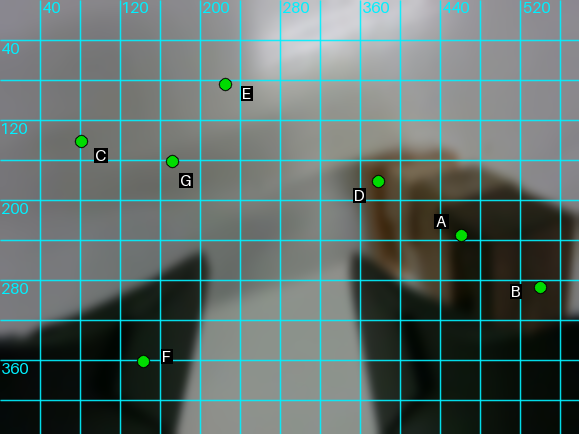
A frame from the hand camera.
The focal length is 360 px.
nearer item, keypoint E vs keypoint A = keypoint A
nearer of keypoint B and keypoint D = keypoint B
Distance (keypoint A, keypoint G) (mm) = 137
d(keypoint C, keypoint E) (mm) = 74
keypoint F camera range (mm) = 87
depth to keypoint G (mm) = 179
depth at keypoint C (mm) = 168
